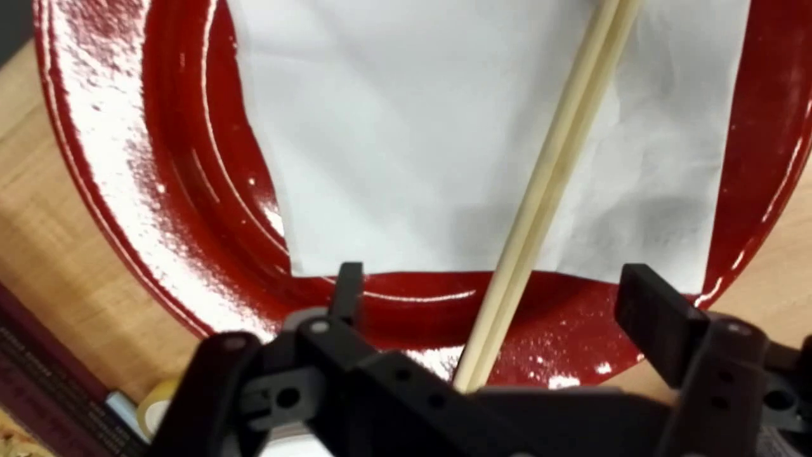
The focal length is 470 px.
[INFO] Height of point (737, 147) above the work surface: 20 mm.
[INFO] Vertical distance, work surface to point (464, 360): 26 mm.
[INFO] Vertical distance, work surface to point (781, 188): 24 mm.
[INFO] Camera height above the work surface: 180 mm.
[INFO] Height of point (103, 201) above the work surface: 25 mm.
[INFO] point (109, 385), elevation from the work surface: 0 mm.
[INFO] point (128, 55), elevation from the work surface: 17 mm.
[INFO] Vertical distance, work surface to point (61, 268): 0 mm.
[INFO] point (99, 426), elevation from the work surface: 20 mm.
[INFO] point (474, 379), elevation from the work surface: 28 mm.
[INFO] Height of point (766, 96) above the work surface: 20 mm.
